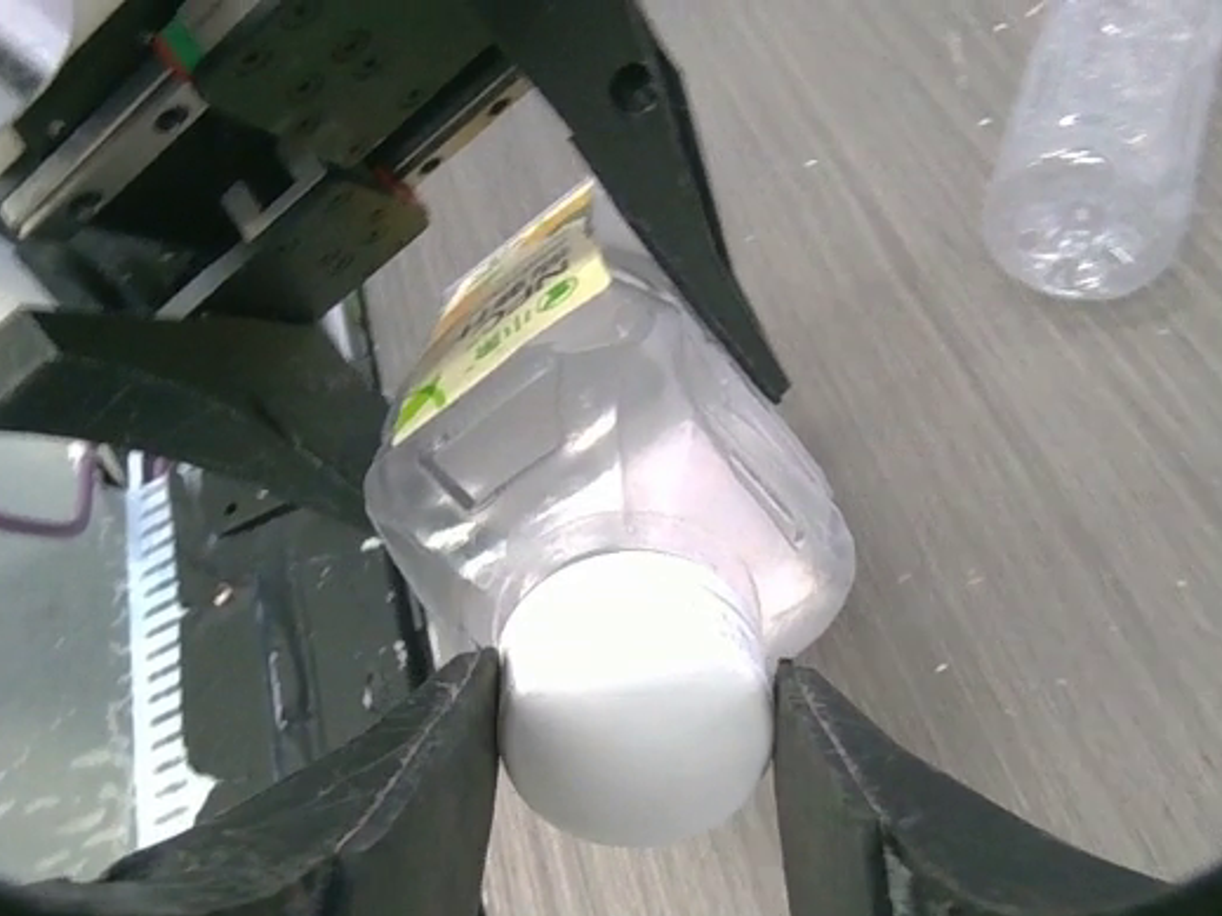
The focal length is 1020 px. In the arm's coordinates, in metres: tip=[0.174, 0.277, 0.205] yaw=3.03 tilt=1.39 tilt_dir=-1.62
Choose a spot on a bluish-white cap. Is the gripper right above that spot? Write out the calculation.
Bluish-white cap: at (636, 672)
Going straight down, the gripper lands at: (632, 683)
Gap right in the picture: about 0.004 m
Gap up in the picture: about -0.004 m
Picture right, in the arm's axes = (cos(yaw), sin(yaw)) = (cos(3.03), sin(3.03)) = (-0.994, 0.111)
Picture up, in the arm's axes = (-sin(yaw), cos(yaw)) = (-0.111, -0.994)
Move = gap right * picture right + gap up * picture up = 0.004 * (-0.994, 0.111) + (-0.004) * (-0.111, -0.994) = (-0.004, 0.004) m
Goal = tip + move = (0.174, 0.277) + (-0.004, 0.004) = (0.170, 0.281) m
Length of the move = sqrt((-0.004)^2 + 0.004^2) = 0.006 m
Lined up (within 0.02 m)? 0.006 < 0.02, so yes
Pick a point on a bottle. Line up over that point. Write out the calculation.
Bottle: at (1086, 206)
Going straight down, the gripper lands at: (632, 683)
Gap right in the picture: about 0.108 m
Gap up in the picture: about 0.201 m
Picture right, in the arm's axes = (cos(yaw), sin(yaw)) = (cos(3.03), sin(3.03)) = (-0.994, 0.111)
Picture up, in the arm's axes = (-sin(yaw), cos(yaw)) = (-0.111, -0.994)
Move = gap right * picture right + gap up * picture up = 0.108 * (-0.994, 0.111) + 0.201 * (-0.111, -0.994) = (-0.130, -0.188) m
Goal = tip + move = (0.174, 0.277) + (-0.130, -0.188) = (0.044, 0.089) m
Length of the move = sqrt((-0.130)^2 + (-0.188)^2) = 0.229 m
Lined up to begin with (within 0.02 m)? 0.229 >= 0.02, so no
